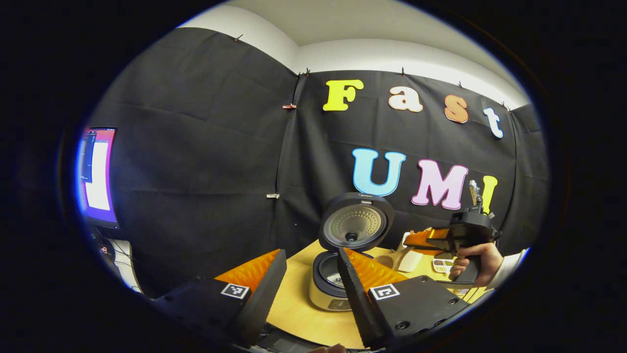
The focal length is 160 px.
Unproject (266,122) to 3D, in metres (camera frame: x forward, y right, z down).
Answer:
(0.926, -0.330, -0.419)

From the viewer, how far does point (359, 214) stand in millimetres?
460

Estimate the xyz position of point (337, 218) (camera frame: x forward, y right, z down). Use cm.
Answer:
(46.4, 6.1, 13.3)

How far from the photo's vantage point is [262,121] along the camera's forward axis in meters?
0.897

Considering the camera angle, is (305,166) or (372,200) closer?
(372,200)

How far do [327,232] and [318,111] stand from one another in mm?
967

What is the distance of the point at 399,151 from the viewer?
0.855 meters

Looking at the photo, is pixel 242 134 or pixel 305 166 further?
pixel 305 166

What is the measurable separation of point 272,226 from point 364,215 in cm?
82.7

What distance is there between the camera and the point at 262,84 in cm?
81.1

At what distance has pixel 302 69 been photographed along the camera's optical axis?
1.131m

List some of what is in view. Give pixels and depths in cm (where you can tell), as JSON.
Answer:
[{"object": "rice cooker", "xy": [327, 294], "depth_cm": 28.0}, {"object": "screen", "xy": [98, 176]}]

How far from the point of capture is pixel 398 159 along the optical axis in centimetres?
85.9

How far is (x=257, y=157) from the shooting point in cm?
91.6

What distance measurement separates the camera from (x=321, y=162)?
1061mm

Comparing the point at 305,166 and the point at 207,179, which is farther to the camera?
the point at 305,166

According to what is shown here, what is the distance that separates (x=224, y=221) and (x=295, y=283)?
537 mm

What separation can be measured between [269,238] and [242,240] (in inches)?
9.83
